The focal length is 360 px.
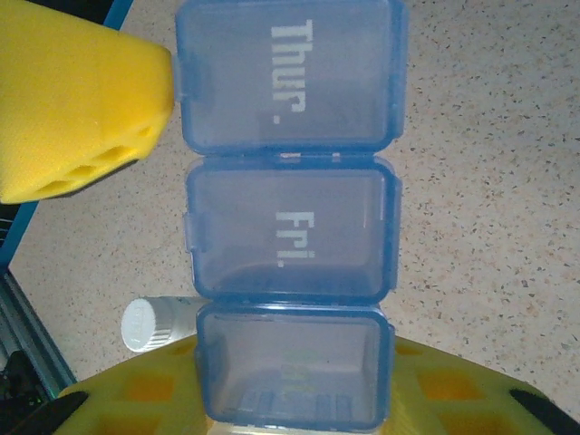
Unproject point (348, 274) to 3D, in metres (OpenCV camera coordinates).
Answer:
(0.011, 0.010, 0.066)

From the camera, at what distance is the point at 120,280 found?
1.379ft

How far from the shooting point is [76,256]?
0.478 m

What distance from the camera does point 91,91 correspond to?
8.6 cm

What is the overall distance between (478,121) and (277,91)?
0.244 m

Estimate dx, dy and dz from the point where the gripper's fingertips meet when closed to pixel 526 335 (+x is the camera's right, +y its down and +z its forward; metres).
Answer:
(0.144, 0.036, 0.124)

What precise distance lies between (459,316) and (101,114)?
238 millimetres

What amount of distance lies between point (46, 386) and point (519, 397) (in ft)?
1.808

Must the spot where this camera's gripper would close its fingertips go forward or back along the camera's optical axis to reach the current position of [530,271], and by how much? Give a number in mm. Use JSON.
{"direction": "forward", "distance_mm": 129}

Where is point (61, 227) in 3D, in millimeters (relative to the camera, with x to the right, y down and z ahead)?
(-335, 10, 512)

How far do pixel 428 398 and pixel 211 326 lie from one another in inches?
1.67

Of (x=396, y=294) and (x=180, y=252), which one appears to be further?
(x=180, y=252)

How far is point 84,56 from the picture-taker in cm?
8.5

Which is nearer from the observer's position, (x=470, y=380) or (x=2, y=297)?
(x=470, y=380)

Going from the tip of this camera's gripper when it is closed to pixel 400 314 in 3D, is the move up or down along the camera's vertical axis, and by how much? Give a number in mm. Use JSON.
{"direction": "down", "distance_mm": 33}

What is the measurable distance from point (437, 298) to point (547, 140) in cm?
12.8

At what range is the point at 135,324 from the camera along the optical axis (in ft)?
0.895

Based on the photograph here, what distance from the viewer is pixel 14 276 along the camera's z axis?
551mm

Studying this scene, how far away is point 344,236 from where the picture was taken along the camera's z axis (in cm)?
6.5

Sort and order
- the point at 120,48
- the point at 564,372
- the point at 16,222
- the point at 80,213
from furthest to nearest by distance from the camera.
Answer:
the point at 16,222 → the point at 80,213 → the point at 564,372 → the point at 120,48

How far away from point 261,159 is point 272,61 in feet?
0.055

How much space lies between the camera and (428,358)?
75mm

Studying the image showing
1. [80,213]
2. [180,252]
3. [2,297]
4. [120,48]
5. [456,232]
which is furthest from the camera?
[2,297]

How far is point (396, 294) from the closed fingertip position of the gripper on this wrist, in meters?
0.185

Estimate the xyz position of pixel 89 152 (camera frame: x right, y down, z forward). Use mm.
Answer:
(-52, -18, 90)

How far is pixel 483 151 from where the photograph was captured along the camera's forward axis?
9.83 inches

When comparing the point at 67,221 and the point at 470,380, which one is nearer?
the point at 470,380
